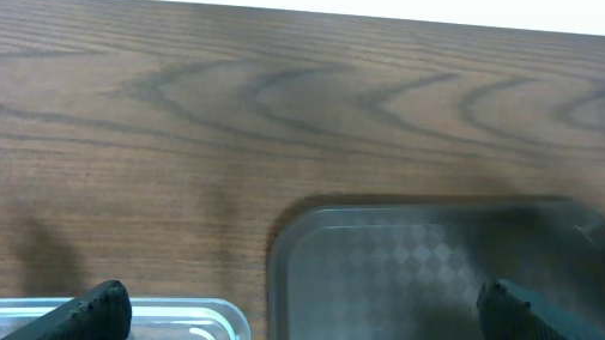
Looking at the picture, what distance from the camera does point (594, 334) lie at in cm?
6.6

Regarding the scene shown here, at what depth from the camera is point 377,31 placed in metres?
0.390

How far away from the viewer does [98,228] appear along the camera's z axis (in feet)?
0.950

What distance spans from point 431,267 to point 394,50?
0.210 m

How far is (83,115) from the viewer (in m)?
0.319

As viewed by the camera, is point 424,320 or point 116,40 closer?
point 424,320

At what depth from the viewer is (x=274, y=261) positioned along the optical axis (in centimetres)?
29.4

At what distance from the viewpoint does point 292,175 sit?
323 millimetres

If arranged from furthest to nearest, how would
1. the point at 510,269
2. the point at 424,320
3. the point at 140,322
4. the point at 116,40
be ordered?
the point at 116,40, the point at 510,269, the point at 424,320, the point at 140,322

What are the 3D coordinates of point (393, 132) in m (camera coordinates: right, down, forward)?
(0.082, -0.034, 0.350)

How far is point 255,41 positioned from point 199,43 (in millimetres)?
52

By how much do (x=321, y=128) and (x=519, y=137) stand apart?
19.1 cm

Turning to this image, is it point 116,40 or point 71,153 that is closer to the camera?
point 71,153

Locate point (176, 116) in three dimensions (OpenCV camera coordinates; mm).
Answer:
(-106, -45, 329)

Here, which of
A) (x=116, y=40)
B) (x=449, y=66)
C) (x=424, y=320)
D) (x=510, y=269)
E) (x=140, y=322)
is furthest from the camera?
(x=449, y=66)

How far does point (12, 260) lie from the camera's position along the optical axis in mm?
275

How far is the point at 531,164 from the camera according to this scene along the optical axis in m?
0.356

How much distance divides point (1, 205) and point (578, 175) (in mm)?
486

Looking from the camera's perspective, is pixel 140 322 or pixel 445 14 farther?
pixel 445 14

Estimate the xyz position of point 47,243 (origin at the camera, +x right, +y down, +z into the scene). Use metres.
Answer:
(-0.184, 0.053, 0.281)

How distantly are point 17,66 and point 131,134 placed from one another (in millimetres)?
118

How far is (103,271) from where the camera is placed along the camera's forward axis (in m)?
0.279

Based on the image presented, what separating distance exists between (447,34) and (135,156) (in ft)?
1.068
